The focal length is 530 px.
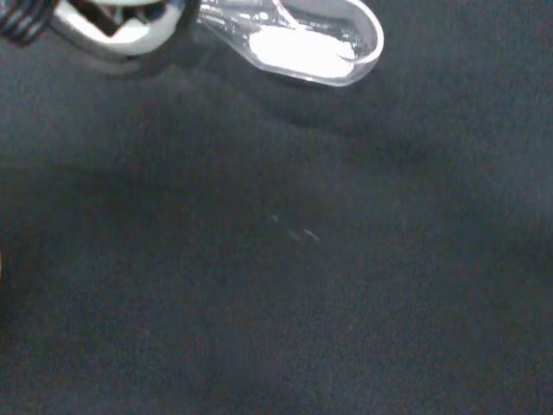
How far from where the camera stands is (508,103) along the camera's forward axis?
21.3 centimetres

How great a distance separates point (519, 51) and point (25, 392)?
22.5 cm

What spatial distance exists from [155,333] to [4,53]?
13.2cm

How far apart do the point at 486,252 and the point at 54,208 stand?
14.9 cm

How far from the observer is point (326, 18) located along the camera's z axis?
214 mm

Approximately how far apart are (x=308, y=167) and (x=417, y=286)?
57 mm

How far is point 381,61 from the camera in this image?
22.0 centimetres

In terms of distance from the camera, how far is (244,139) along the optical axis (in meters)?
0.199

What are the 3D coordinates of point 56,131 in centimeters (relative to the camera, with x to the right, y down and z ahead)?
(-8.2, -2.8, 19.7)

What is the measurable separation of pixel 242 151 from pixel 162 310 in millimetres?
65

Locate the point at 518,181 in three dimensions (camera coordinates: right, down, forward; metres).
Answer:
(0.088, -0.010, 0.196)

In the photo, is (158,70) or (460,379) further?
(158,70)

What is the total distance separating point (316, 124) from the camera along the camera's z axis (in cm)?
20.4

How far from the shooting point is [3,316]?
6.50 inches

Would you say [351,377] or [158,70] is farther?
[158,70]

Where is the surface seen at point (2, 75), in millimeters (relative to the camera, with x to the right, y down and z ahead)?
(-108, -52, 207)

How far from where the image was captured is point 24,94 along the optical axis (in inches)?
8.02

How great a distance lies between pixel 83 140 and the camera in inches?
7.72

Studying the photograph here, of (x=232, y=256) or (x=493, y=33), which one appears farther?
(x=493, y=33)

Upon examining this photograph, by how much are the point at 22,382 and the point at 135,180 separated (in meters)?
0.074

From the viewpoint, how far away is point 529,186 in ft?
0.642
